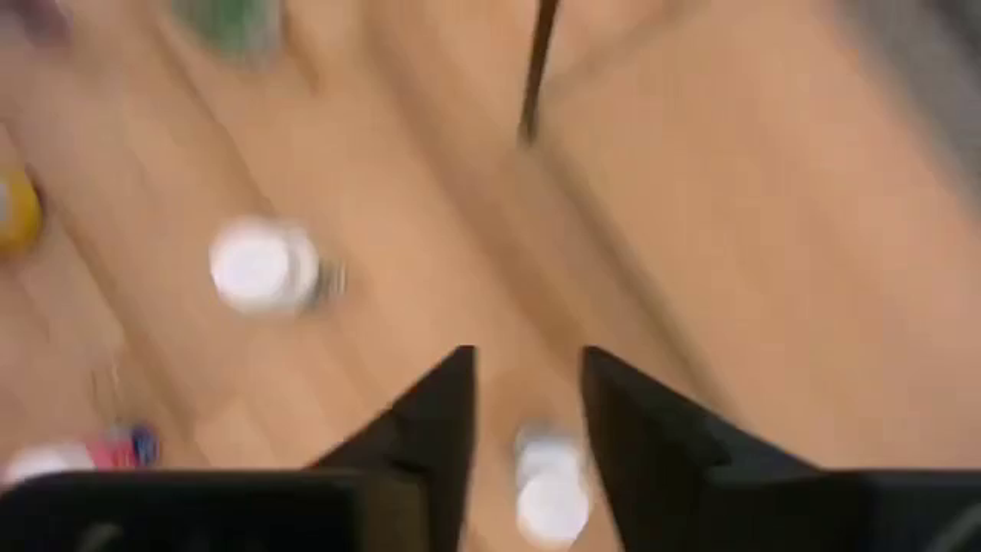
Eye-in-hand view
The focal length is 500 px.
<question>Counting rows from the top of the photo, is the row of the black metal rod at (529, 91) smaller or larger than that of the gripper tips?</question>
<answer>The row number is smaller for the black metal rod at (529, 91).</answer>
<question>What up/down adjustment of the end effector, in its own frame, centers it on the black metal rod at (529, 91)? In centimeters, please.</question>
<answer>Move the gripper 5.6 centimeters up.</answer>
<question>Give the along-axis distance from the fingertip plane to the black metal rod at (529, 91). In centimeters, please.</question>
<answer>I'd say 23.1 centimeters.</answer>
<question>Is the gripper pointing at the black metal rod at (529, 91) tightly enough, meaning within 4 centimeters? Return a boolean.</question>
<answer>false</answer>
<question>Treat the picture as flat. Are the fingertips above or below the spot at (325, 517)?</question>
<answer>The fingertips appear above the spot at (325, 517) in the picture.</answer>
